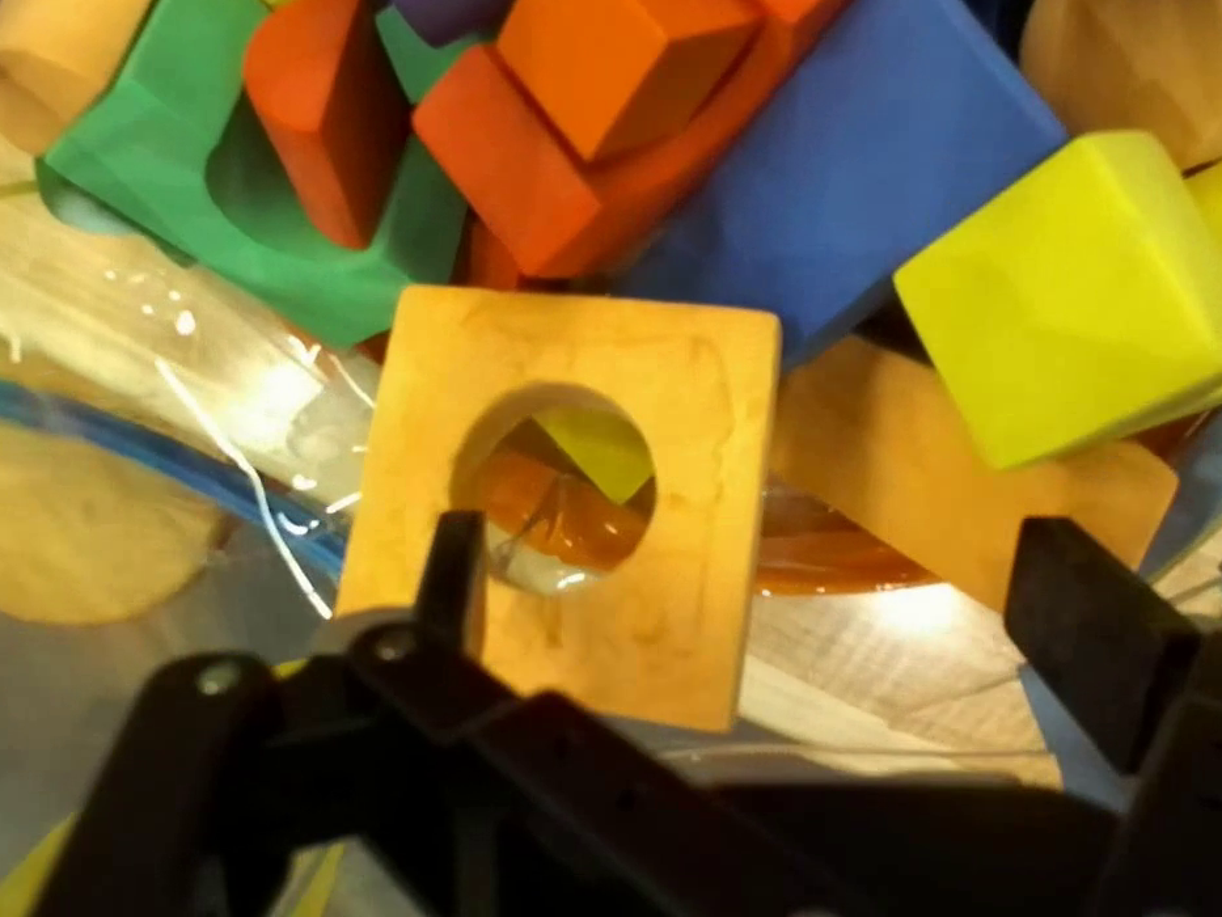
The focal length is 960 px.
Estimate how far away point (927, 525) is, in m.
0.189
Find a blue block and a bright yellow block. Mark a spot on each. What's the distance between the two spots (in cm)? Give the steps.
Blue block: pixel (903, 126), depth ≈ 14.8 cm
Bright yellow block: pixel (1089, 318), depth ≈ 13.3 cm
Difference in the image plane ≈ 3.8 cm
Depth difference = 14.8 - 13.3 = 1.5 cm
Straight-line distance = √(difference in the image plane² + depth difference²) = √(3.8² + 1.5²) = 4.1 cm
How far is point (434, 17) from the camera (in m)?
0.162
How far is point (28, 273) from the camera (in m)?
0.274
